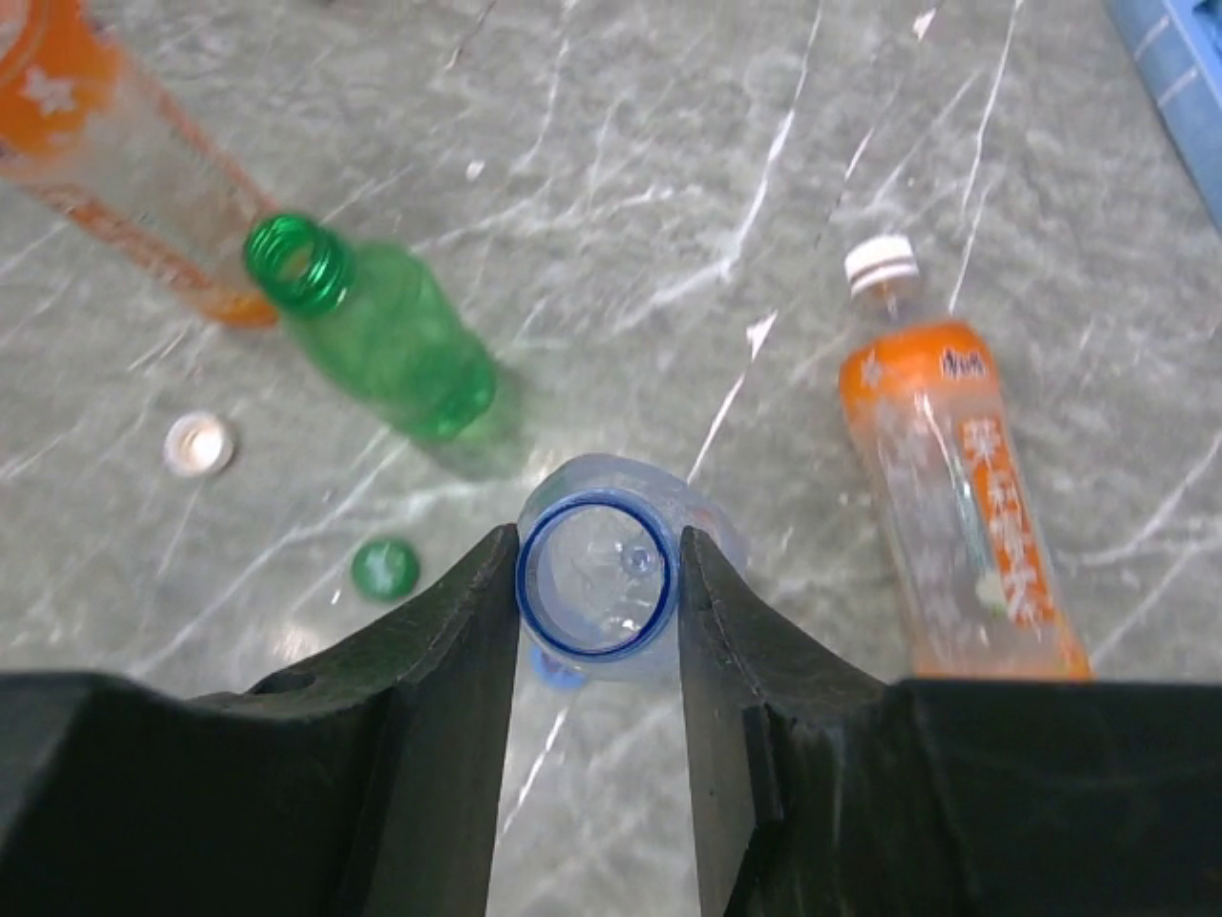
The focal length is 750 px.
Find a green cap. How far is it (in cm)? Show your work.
Location: (384, 564)
Edges: (352, 570), (419, 570)
Size in pixels = 419 - 352 = 67 px
Real size ≈ 3.1 cm
Depth = focal length · real size / size in pixels = 750 · 3.1 / 67 = 34.7 cm
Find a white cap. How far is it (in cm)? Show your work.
Location: (197, 449)
Edges: (192, 413), (203, 475)
Size in pixels = √((203 - 192)² + (475 - 413)²) = 63 px
Real size ≈ 3.3 cm
Depth = focal length · real size / size in pixels = 750 · 3.3 / 63 = 39.3 cm
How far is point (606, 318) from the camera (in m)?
0.381
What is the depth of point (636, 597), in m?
0.148
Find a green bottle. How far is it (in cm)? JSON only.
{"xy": [367, 310], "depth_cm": 25.4}
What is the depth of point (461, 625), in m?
0.094
